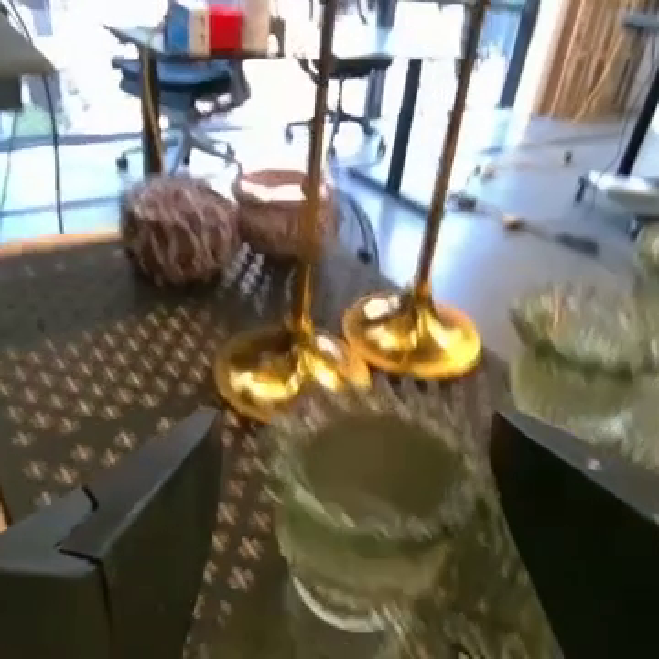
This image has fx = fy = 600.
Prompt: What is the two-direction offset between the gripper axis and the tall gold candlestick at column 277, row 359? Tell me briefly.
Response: Move the gripper 0.026 m left and 0.043 m down.

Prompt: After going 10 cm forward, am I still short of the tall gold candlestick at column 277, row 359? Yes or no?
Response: yes

